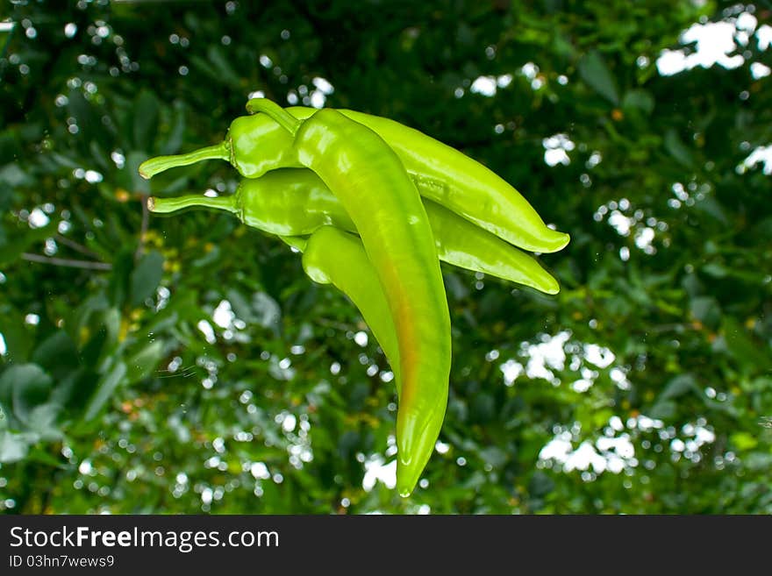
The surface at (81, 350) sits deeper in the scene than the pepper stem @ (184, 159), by 14 cm.
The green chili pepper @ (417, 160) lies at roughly 36 cm from the camera.
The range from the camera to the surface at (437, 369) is 29 cm.
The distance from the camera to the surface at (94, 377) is 50 cm.
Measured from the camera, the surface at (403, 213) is 31 cm away.
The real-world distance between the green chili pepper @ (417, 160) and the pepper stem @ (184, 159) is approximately 10 cm.
